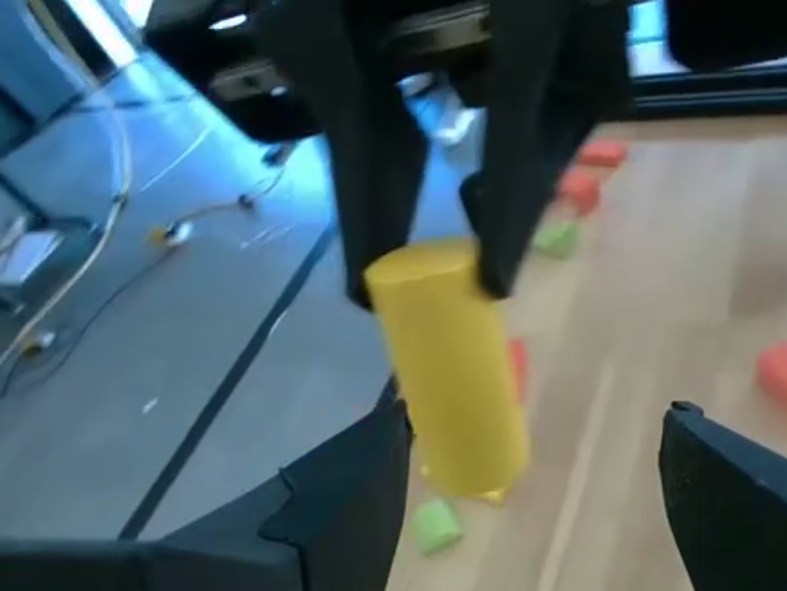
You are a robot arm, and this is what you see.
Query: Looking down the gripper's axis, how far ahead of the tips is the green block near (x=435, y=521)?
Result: 10.9 inches
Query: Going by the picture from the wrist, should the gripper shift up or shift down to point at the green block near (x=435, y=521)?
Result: down
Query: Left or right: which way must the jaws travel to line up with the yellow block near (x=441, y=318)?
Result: left
